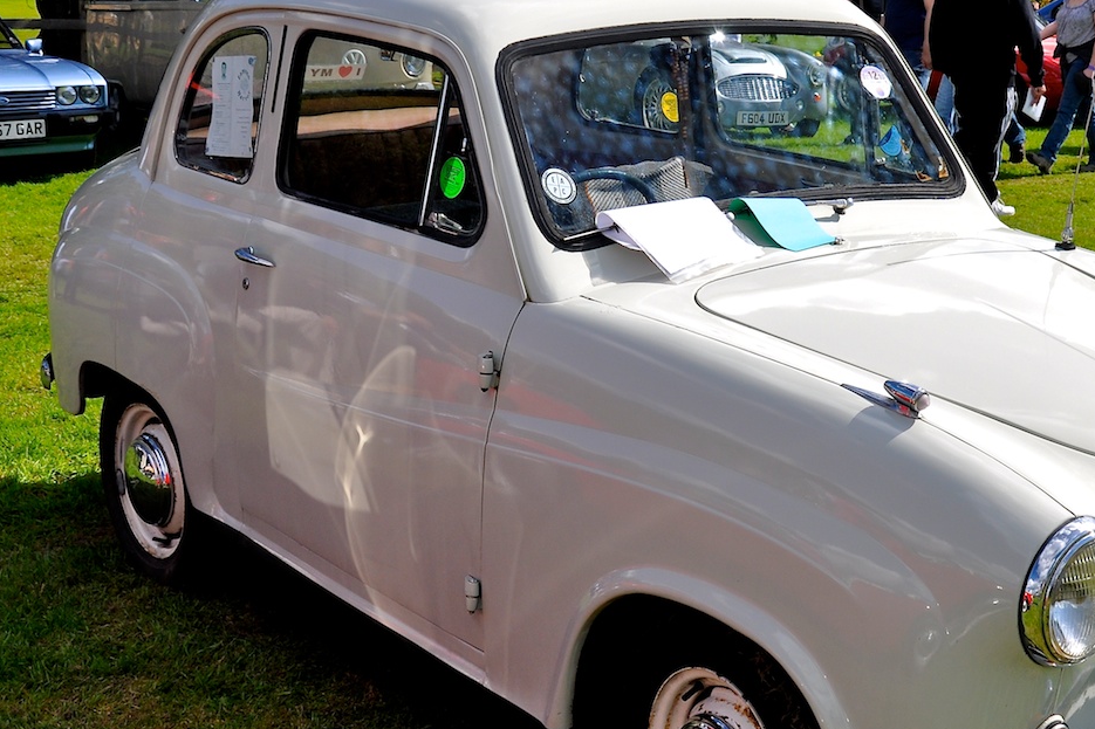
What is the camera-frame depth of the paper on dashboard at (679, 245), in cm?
363.5
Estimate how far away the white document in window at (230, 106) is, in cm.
448.4
